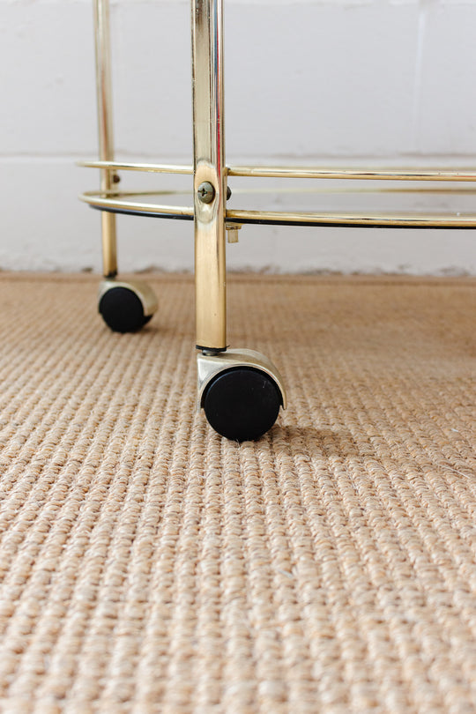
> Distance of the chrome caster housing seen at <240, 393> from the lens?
68 centimetres.
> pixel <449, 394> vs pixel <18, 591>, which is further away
Pixel <449, 394>.
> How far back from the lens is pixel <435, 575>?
56 centimetres.
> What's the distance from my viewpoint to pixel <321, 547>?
58 centimetres.
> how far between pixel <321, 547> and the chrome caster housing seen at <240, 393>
14 centimetres.
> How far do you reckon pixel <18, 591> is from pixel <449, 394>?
38 centimetres.
